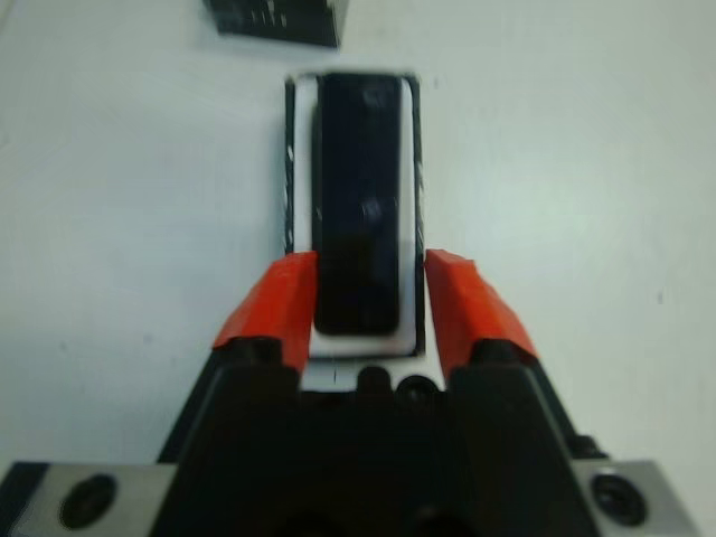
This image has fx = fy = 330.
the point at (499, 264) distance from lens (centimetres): 13.5
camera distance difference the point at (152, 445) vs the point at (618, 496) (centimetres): 8.7
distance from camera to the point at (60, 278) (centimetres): 13.9
